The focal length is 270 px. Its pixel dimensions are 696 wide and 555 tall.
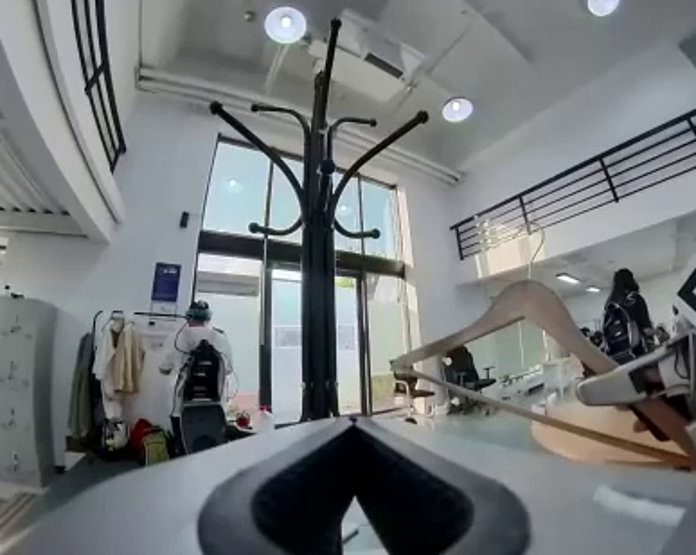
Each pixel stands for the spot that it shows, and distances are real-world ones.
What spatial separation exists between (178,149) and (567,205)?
5.257m

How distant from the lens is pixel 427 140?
5.030 metres

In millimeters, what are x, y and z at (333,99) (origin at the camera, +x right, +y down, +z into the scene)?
(-241, -3001, 4091)

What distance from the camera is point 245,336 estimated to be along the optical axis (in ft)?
9.860

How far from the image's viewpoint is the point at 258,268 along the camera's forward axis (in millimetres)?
3296

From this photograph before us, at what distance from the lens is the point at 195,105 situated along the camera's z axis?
3.179 meters

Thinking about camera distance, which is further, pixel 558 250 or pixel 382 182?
pixel 382 182

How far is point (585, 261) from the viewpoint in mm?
3391

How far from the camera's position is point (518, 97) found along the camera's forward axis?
365.5 centimetres

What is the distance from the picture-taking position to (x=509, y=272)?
12.669ft

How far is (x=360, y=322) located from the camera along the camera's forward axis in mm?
3846

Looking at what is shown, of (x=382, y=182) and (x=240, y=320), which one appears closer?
(x=240, y=320)

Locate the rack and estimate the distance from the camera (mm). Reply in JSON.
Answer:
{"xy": [321, 254], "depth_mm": 388}

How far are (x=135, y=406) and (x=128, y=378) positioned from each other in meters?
0.411

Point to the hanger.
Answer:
[562,345]

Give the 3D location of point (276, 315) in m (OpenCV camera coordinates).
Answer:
(-0.887, 0.467, 3.261)

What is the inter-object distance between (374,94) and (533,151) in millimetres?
2640

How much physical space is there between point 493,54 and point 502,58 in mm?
186

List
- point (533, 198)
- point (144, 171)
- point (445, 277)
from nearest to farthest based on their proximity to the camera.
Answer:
point (144, 171) → point (533, 198) → point (445, 277)
